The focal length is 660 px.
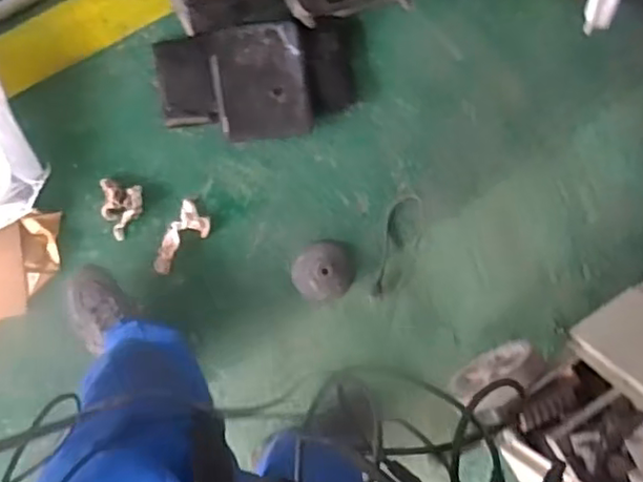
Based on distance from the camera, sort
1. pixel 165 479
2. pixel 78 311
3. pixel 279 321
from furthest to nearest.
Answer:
pixel 279 321 > pixel 78 311 > pixel 165 479

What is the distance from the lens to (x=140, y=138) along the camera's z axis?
1277mm

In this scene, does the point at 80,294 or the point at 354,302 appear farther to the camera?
the point at 354,302

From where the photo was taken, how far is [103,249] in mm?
1259

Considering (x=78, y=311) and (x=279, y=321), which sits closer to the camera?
(x=78, y=311)

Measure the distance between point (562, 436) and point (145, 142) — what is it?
894 millimetres

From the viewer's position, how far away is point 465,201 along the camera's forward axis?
133.9cm

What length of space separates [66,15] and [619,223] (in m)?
1.18

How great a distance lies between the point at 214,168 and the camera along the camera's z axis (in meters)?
1.29

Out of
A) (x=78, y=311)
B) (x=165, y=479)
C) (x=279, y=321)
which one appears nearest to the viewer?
(x=165, y=479)

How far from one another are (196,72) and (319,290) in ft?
1.61

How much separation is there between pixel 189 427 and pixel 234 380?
704 millimetres

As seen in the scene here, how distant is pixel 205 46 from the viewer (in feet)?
4.31

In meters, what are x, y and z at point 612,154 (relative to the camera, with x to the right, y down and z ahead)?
(0.606, -0.180, 1.376)

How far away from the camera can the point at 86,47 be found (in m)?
1.25

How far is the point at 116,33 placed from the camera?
1267 mm

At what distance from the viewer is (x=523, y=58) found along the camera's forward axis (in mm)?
1377

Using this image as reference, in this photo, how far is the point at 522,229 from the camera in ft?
4.39

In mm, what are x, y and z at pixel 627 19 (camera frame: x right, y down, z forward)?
(630, -456, 1347)

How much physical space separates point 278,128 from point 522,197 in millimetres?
511

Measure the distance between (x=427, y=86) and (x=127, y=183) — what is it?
625 mm

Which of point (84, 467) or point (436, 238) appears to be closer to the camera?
point (84, 467)

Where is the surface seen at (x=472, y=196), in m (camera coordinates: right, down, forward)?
(0.305, -0.090, 1.336)
